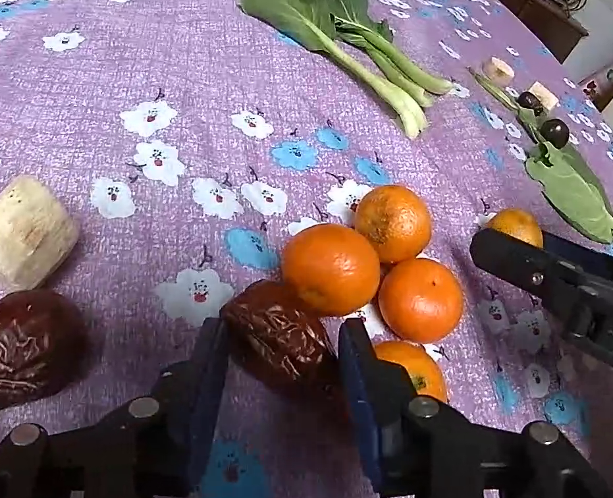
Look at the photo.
Quick check: how far is the surface at <270, 238> from the surface at <326, 244>? (Unit: centimeters)

3.7 centimetres

how far away is the surface at <599, 24> from the camera in this shot
(Unit: centimeters)

114.5 centimetres

Which lies at the greater depth: the surface at <594, 311> or the surface at <155, 203>?

The surface at <155, 203>

depth check: the surface at <326, 244> beyond the surface at <437, 437>? True or false?

True

